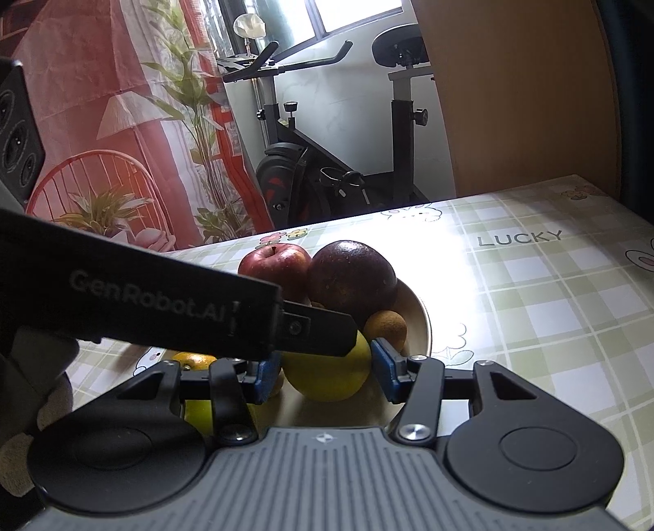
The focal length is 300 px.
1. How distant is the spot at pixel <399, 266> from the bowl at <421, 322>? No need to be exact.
4 inches.
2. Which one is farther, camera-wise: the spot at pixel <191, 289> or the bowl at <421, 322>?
The bowl at <421, 322>.
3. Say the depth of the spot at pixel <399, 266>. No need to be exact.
11 inches.
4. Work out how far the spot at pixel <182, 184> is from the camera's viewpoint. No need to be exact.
33 inches.
